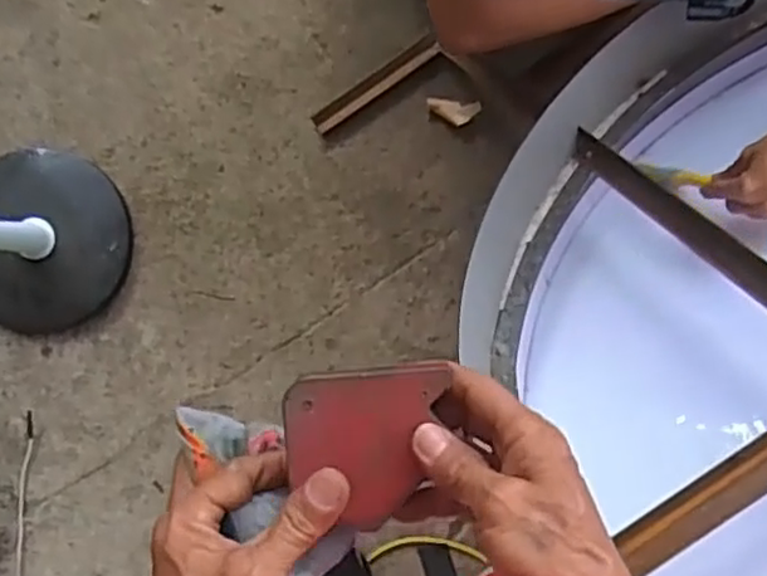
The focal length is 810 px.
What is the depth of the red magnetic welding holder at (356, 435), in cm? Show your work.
Edge pixels: (369, 368), (368, 530)
Physical size ≈ 8.1 cm
Apparent size = √((369 − 368)² + (530 − 368)²) = 162 px
Distance from the camera = focal length × physical size ÷ apparent size = 810 × 8.1 ÷ 162 = 40.5 cm
